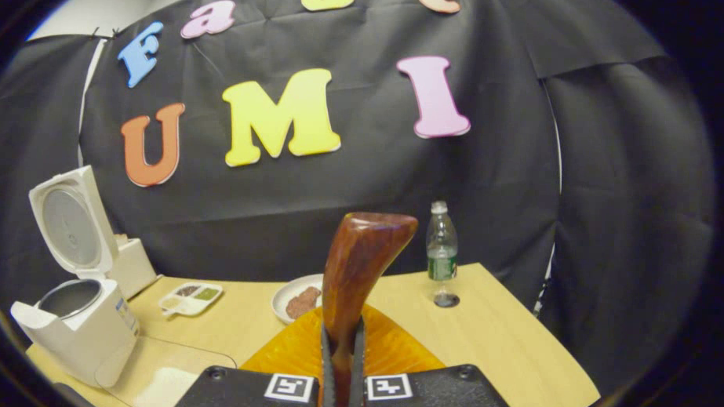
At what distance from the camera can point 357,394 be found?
6.2 centimetres

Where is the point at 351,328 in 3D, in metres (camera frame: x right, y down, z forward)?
(-0.004, 0.068, 0.107)

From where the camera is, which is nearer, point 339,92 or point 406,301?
point 406,301

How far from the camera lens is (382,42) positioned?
0.638 metres

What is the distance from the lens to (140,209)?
0.655m

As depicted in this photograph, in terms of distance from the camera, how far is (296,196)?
0.698 m

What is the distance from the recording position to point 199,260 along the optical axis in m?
0.701

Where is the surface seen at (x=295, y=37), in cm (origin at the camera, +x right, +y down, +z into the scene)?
(-20.2, -62.6, 63.6)

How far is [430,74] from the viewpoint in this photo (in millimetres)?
644

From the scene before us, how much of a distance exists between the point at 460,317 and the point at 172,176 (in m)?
0.927

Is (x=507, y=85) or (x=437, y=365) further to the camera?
(x=507, y=85)

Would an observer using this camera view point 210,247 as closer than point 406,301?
No

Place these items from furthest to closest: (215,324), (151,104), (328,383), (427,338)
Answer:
(151,104)
(215,324)
(427,338)
(328,383)

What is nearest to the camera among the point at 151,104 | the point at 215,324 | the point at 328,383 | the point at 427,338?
the point at 328,383

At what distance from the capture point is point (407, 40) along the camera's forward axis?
0.635 metres

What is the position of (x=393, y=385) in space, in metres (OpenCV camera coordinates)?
(0.012, 0.067, 0.062)

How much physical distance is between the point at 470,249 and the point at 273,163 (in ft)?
2.181

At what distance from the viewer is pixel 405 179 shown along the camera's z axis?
694mm

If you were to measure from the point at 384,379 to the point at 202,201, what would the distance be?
804 mm

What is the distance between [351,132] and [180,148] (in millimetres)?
570

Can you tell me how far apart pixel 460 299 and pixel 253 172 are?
0.659 metres

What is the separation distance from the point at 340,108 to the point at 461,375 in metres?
0.723

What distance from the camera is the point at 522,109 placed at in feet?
2.093
